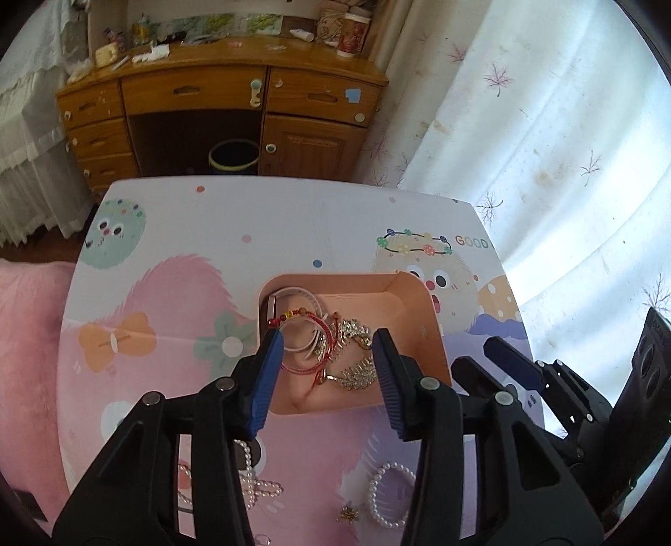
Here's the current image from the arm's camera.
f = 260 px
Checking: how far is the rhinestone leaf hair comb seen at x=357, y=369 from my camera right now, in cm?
23.6 cm.

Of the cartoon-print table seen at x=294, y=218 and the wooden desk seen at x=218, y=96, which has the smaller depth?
The cartoon-print table.

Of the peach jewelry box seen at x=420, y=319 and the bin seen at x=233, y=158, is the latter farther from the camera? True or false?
True.

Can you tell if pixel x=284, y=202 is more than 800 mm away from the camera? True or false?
False.

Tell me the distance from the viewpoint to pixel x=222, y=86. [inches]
22.2 in.

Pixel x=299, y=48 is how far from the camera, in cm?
65.4 cm.

